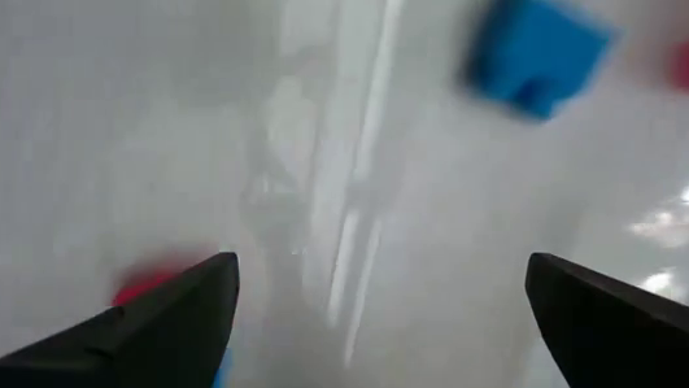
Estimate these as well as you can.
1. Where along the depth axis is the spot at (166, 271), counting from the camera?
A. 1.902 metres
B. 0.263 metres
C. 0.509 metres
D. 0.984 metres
B
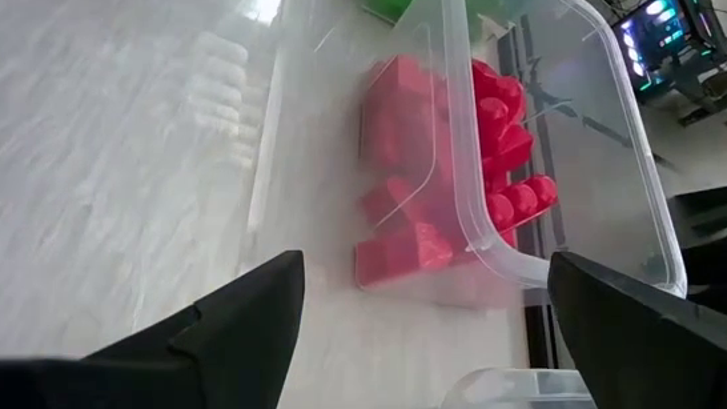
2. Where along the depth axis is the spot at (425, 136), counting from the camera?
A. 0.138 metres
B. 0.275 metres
B
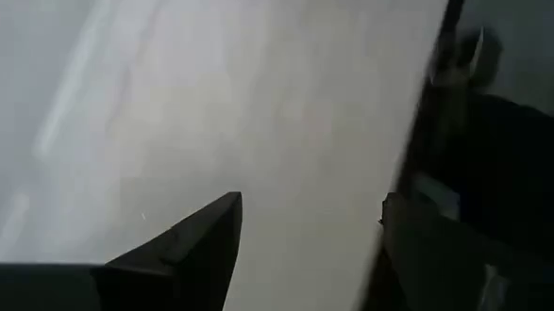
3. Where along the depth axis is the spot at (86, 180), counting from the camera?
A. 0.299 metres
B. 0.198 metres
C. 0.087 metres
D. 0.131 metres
B
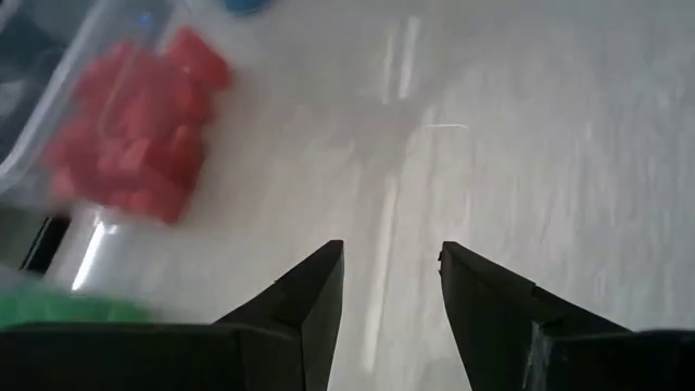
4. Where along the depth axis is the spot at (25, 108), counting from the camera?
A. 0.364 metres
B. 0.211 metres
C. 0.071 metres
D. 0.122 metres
A
